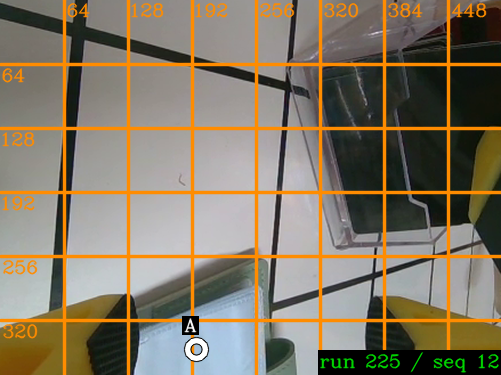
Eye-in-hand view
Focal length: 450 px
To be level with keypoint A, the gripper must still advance 4.0 centimeters.
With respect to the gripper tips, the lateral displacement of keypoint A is 1.9 centimeters left.
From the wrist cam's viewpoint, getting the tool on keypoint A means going down.
